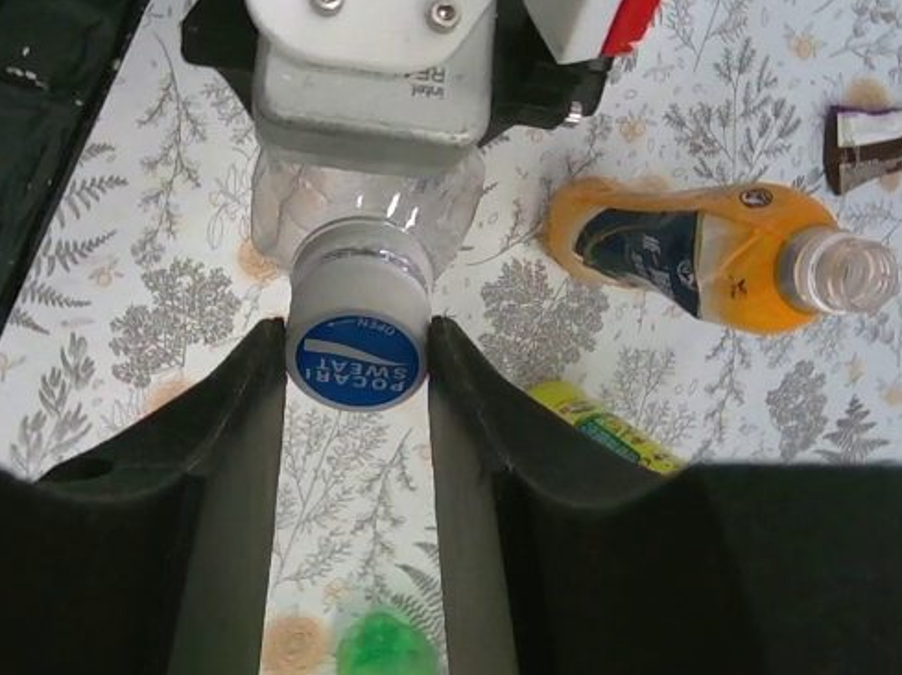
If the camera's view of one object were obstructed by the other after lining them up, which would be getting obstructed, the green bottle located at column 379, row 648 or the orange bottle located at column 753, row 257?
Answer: the green bottle
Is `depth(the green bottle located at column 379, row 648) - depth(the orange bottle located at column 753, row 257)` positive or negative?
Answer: positive
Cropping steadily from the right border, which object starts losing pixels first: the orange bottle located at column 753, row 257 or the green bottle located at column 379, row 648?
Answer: the orange bottle
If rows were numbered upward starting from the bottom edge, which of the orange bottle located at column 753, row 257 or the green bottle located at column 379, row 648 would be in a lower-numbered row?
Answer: the green bottle
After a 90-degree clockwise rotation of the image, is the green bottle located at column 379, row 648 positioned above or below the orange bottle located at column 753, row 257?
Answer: above
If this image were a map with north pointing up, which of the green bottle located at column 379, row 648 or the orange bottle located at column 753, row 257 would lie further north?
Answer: the orange bottle
